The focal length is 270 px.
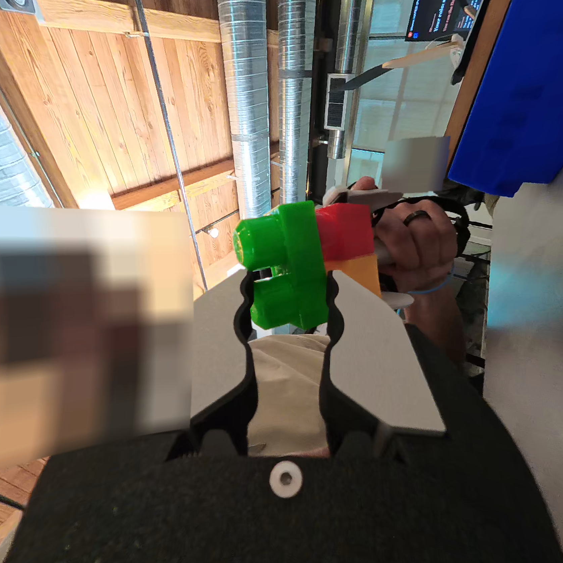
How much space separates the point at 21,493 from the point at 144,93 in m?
3.836

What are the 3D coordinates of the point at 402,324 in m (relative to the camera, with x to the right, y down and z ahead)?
(0.042, 0.015, 0.090)

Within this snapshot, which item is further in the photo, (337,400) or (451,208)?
(451,208)

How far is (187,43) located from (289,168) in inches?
62.08

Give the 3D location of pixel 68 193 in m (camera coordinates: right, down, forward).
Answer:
(-1.414, -0.577, 1.881)

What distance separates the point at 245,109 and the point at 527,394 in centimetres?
316.4

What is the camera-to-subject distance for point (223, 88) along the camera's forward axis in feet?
10.503

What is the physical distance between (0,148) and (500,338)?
1984 mm

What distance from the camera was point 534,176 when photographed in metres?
0.297

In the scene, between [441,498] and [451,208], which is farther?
[451,208]

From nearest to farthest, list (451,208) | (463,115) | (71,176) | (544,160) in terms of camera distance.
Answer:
(451,208) < (544,160) < (463,115) < (71,176)

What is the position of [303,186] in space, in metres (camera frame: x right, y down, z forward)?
(0.331, -1.348, 3.956)

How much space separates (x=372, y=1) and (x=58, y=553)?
18.737 feet

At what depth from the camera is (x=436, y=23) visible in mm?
2846

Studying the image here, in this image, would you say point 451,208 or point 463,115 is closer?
point 451,208

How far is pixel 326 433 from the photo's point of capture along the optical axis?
12.39 inches

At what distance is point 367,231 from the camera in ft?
0.550

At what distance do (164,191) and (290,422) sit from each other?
2.900m

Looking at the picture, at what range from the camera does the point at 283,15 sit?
282.4cm

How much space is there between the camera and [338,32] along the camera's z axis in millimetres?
3878

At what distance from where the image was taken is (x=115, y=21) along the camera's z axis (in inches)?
76.66

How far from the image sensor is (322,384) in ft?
0.246

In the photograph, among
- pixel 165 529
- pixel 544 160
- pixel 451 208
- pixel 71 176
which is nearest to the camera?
pixel 165 529
